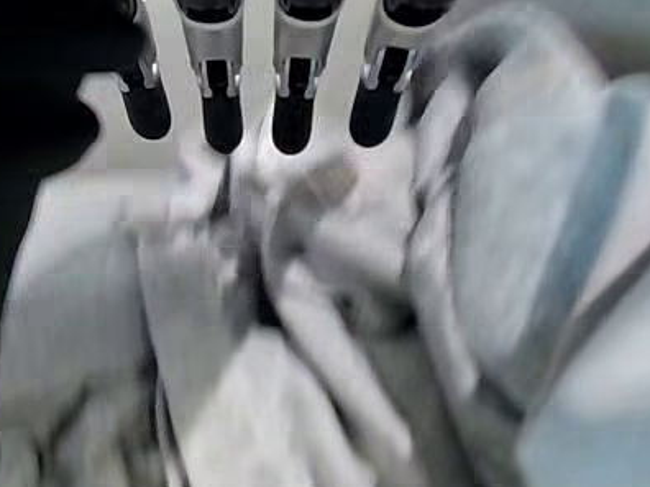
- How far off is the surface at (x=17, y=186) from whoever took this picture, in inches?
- Somewhere near 2.1 in.
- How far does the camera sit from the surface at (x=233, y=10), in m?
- About 0.118 m from the camera.
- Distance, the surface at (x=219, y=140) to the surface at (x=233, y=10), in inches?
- About 1.7 in.
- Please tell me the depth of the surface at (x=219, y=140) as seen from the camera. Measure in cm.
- Roughly 15.3 cm.
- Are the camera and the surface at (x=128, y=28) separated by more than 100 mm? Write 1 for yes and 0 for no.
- 0
